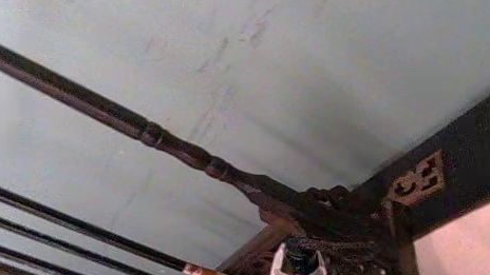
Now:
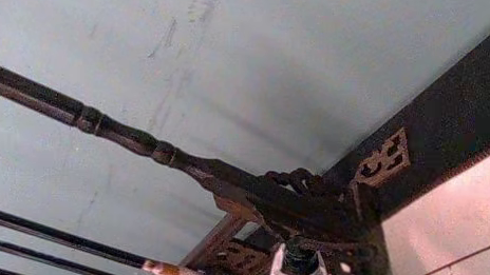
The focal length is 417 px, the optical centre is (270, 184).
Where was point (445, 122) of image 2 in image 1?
[481, 148]
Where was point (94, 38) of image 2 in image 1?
[149, 51]
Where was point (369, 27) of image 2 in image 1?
[412, 53]
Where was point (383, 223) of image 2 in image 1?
[416, 243]
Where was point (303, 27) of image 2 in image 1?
[348, 50]
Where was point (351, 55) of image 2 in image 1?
[392, 78]
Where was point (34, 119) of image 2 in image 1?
[83, 122]
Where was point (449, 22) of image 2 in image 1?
out of view
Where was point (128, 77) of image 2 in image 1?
[176, 88]
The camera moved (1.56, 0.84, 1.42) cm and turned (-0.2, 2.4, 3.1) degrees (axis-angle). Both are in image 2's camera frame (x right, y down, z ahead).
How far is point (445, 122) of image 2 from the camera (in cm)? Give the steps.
Match in image 1: (481, 148)
Lens distortion: small
With the camera's turn undone = (481, 148) rotated by (0.2, -2.4, -3.1) degrees = (457, 137)
Parallax in y = 137 − 122 = 15 px
Pixels from centre = 137 − 184 = -47 px
Depth = (focal length × move down − pixels from centre × move ahead) ÷ parallax = (417 × 0.84 − (-47) × 1.42) ÷ 15 = (350.28 − (-66.74)) ÷ 15 = 417.02 ÷ 15 = 27.8 cm
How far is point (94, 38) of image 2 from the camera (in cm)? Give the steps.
Match in image 1: (149, 51)
Lens distortion: small
With the camera's turn undone = (149, 51) rotated by (0.2, -2.4, -3.1) degrees = (122, 55)
Parallax in x = 122 − 94 = 28 px
Pixels from centre = 122 − 270 = -148 px
Depth = (focal length × move right − pixels from centre × move ahead) ÷ parallax = (417 × 1.56 − (-148) × 1.42) ÷ 28 = (650.52 − (-210.16)) ÷ 28 = 860.68 ÷ 28 = 30.7 cm
